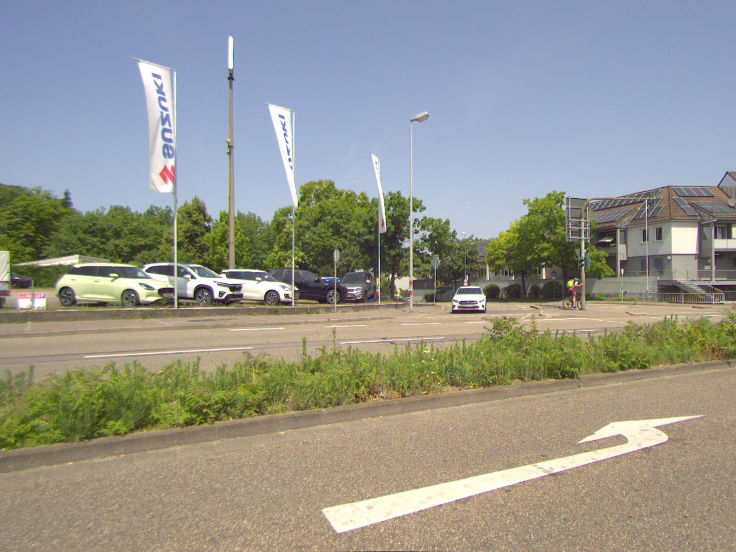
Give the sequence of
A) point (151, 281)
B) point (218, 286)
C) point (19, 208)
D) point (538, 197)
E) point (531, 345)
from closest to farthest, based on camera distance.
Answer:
1. point (531, 345)
2. point (151, 281)
3. point (218, 286)
4. point (538, 197)
5. point (19, 208)

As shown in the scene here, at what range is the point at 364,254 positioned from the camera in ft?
106

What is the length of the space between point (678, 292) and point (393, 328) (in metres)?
38.6

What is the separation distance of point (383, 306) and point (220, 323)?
11866 millimetres

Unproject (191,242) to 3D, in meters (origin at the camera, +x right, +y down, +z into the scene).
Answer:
(-25.05, -4.59, 65.95)

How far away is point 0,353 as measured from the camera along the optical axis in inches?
326

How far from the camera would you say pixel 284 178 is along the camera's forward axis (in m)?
17.8

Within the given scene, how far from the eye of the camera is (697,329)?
9007 millimetres

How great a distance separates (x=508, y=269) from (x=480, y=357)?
175ft

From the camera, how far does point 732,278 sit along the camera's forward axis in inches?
1634

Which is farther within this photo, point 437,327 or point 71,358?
point 437,327

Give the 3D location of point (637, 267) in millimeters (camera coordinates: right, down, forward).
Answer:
(28194, -800, 45861)

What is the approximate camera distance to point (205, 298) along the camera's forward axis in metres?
17.1

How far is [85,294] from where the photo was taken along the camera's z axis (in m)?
16.0

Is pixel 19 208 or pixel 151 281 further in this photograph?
pixel 19 208

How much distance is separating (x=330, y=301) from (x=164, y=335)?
11870 mm

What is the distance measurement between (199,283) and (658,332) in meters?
15.0

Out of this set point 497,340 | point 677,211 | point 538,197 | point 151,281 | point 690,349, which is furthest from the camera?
point 538,197

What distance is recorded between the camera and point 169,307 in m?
15.4

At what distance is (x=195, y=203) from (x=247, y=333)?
59.8m

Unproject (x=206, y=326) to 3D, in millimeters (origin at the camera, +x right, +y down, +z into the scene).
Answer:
(-4535, 1367, 13069)

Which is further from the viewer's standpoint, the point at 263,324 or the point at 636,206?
the point at 636,206

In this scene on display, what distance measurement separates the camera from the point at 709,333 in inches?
348
